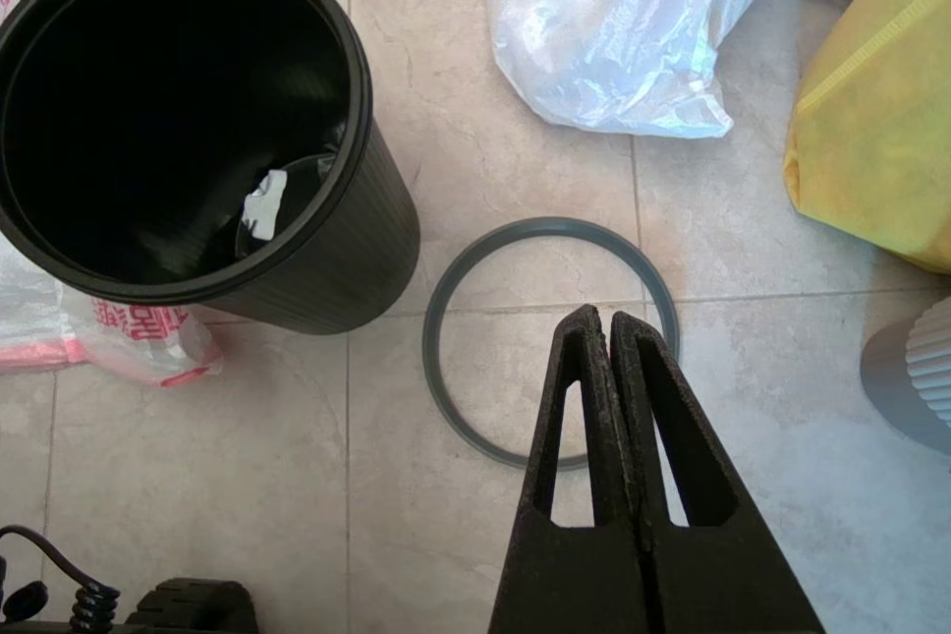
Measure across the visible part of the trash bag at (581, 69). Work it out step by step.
Real size ≈ 20.8 cm
Opposite edges: (501, 69), (713, 69)
Size in the image = 713 - 501 = 212 px
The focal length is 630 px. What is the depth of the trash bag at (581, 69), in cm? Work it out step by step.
Distance from the camera = focal length × real size / size in the image = 630 × 20.8 / 212 = 61.8 cm
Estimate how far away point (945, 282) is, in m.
0.630
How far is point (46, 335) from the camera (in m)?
0.625
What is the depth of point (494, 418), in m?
0.627
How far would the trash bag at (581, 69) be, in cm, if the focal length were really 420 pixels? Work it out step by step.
Distance from the camera = focal length × real size / size in the image = 420 × 20.8 / 212 = 41.2 cm
